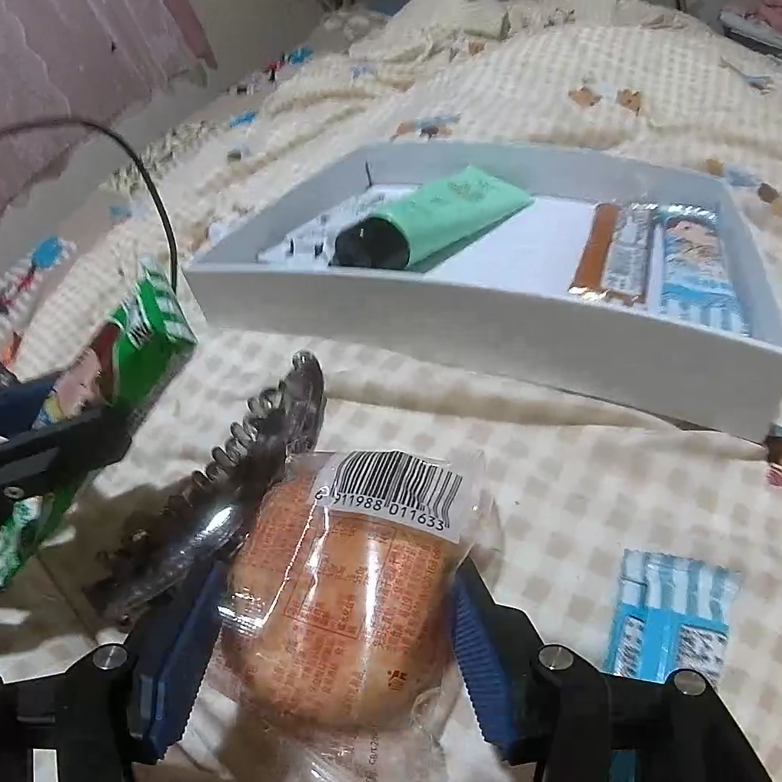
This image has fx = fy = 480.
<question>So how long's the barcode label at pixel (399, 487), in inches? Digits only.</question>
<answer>1.5</answer>
